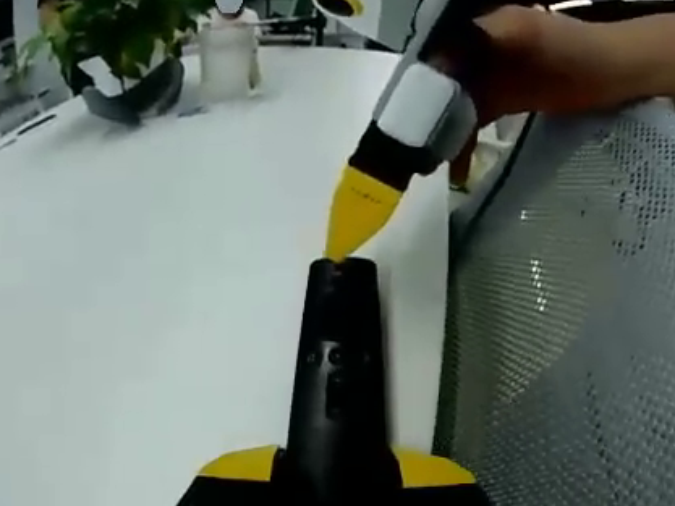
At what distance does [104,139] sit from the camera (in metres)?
0.398

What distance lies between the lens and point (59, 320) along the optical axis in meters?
0.159

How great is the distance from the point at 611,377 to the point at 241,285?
190 mm

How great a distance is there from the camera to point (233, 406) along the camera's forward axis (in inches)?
5.26

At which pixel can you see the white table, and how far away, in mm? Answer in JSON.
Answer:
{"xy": [96, 316], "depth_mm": 165}

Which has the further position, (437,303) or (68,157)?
(68,157)

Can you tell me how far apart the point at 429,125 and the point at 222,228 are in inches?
6.50

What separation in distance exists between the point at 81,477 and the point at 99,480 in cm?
1.0

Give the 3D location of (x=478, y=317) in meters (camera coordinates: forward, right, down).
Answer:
(0.182, 0.081, 0.036)

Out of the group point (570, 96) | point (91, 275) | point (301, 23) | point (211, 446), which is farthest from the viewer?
point (301, 23)

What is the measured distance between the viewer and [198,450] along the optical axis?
4.55 inches

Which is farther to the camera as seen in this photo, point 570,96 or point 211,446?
point 570,96

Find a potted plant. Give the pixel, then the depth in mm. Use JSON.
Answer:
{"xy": [128, 25], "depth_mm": 383}

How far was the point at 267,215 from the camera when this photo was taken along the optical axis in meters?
0.247

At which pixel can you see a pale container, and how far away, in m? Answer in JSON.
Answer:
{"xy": [229, 52], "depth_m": 0.448}

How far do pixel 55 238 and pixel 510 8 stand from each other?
359mm

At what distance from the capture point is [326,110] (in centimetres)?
46.4

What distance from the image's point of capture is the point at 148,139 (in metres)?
0.381

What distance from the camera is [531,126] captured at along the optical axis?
0.665 ft

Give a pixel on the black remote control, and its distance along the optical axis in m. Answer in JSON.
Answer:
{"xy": [331, 396], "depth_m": 0.114}

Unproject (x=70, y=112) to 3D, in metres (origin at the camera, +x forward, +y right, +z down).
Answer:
(0.594, -0.648, -0.359)
